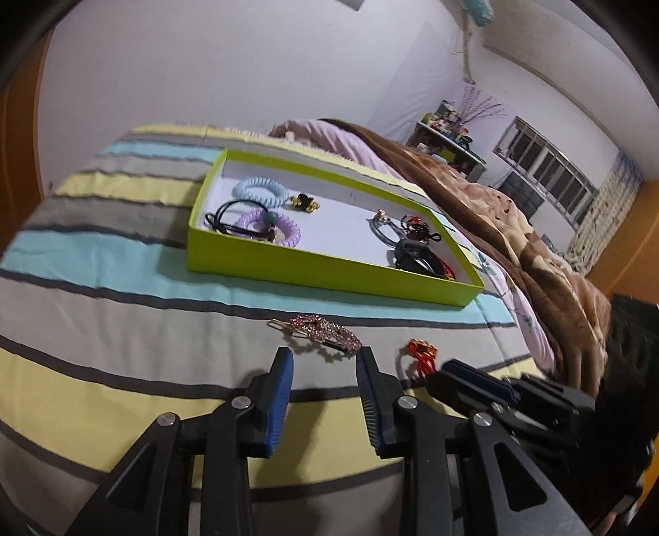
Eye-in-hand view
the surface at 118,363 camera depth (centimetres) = 9
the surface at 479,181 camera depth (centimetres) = 209
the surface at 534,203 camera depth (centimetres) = 167
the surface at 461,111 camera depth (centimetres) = 190
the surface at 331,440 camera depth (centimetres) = 12
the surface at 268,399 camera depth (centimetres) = 8
